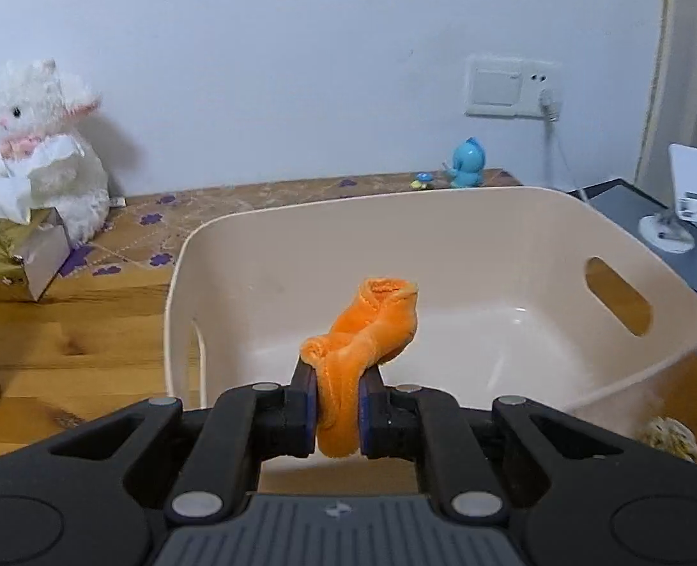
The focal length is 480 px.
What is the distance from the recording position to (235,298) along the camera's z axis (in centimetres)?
34.4

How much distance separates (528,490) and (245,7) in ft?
1.974

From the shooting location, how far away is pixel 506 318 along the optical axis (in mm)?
404

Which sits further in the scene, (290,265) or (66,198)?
(66,198)

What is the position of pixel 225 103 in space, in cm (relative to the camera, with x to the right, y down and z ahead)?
(-16.1, -23.5, 58.2)

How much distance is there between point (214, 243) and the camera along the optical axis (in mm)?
312

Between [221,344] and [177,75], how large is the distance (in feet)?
1.299

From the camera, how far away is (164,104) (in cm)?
56.2

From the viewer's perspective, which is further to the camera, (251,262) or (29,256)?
(29,256)

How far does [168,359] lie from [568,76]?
0.725 m

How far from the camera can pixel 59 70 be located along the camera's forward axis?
0.446 meters

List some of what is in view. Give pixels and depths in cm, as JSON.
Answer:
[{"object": "beige bin", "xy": [676, 312], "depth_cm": 25.4}, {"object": "counter", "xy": [81, 345], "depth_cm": 37.3}, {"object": "orange cloth", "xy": [368, 327], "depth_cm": 15.2}]

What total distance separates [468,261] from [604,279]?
19.8 centimetres

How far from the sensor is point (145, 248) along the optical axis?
50.7cm

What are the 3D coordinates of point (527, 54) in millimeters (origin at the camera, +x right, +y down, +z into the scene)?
(271, -339, 623)

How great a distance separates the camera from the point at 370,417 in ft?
0.340

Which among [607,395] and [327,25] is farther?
[327,25]

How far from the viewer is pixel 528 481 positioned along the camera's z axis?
0.244 feet
